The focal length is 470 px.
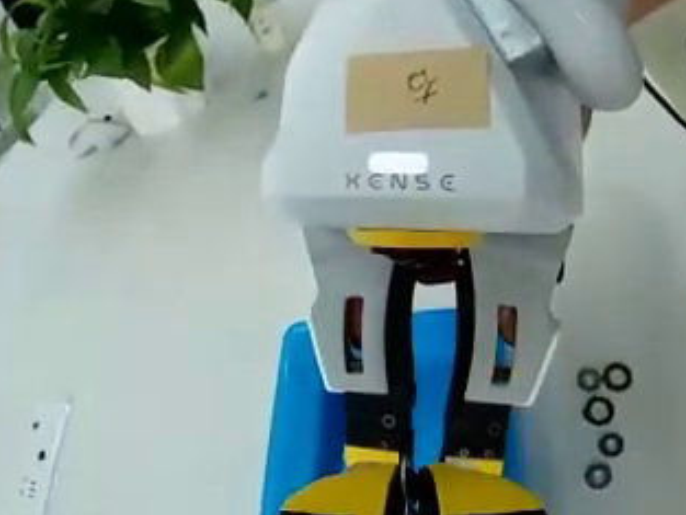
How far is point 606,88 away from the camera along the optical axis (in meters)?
0.07

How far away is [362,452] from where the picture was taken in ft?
0.51

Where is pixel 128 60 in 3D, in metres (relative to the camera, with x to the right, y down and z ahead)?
(-0.234, -0.205, 0.422)

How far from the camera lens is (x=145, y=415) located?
30.9cm

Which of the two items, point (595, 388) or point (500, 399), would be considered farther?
point (595, 388)

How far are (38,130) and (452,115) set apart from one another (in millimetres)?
1076

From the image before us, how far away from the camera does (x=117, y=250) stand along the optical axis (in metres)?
0.45

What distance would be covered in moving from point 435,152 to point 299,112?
27 mm

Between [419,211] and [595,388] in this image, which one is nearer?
[419,211]

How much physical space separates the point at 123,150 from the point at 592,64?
0.65 metres

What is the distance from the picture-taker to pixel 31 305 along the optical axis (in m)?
0.44

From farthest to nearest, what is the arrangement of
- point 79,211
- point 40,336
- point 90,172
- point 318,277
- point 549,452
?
1. point 90,172
2. point 79,211
3. point 40,336
4. point 549,452
5. point 318,277

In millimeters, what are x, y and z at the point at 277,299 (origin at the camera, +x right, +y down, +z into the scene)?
(-50, 31, 346)

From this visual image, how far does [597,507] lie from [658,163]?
29.4 centimetres

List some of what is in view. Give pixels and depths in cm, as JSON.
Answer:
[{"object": "container", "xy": [294, 410], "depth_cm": 23.9}]

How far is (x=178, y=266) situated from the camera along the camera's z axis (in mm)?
402

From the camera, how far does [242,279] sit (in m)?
0.37

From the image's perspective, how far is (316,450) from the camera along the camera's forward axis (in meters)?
0.25
